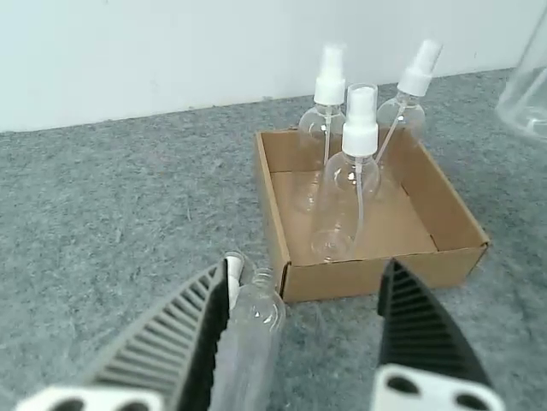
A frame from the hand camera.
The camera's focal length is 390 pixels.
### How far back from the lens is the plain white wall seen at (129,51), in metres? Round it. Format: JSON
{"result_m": 0.42}

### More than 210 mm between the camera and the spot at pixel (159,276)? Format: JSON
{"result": true}

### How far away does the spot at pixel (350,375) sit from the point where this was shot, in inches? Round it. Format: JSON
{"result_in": 10}

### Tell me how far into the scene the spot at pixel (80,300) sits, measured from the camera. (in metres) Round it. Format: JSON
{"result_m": 0.29}

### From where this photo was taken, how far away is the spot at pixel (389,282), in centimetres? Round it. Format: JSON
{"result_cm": 12}

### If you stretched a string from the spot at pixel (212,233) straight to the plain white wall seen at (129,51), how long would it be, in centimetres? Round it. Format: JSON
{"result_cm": 23}

